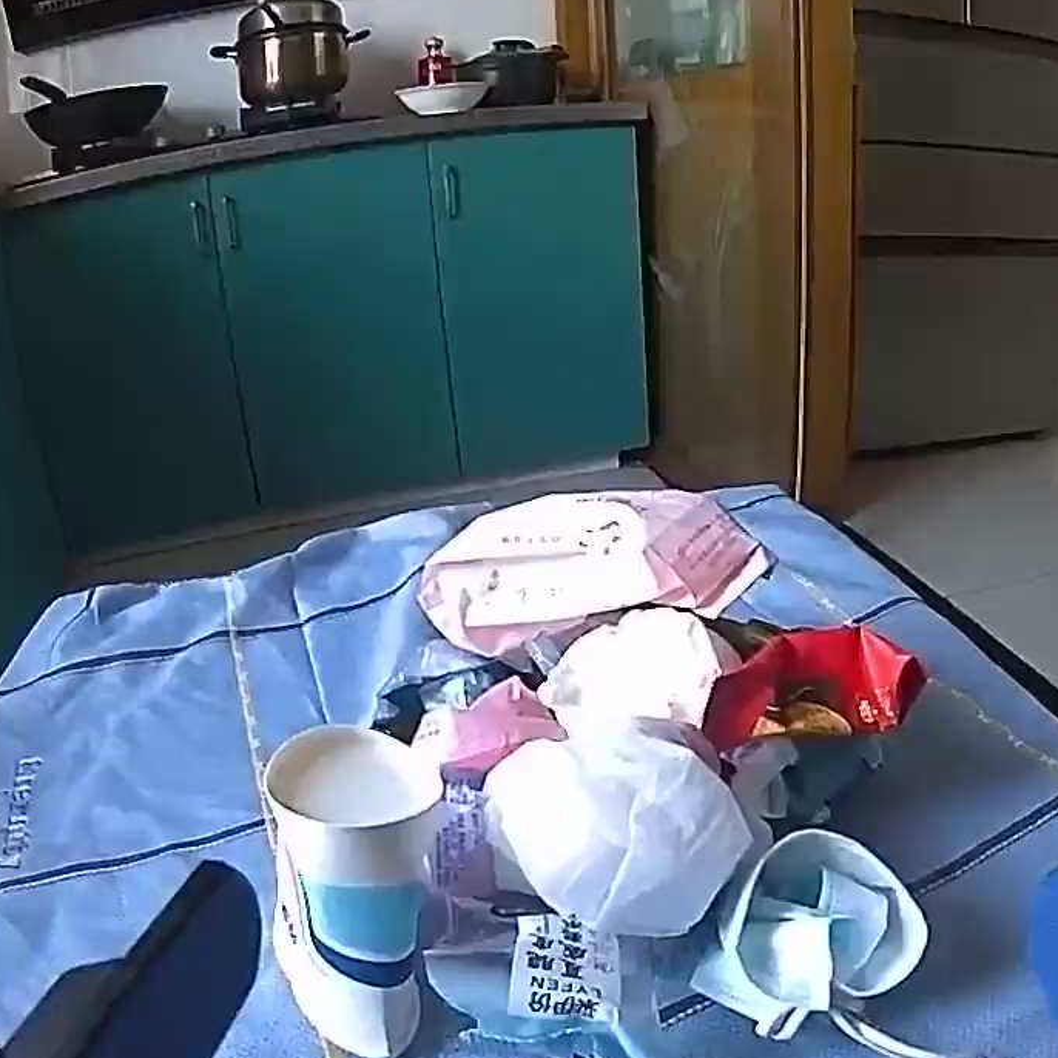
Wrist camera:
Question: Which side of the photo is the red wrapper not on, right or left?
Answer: left

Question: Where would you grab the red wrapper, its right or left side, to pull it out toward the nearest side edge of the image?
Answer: right

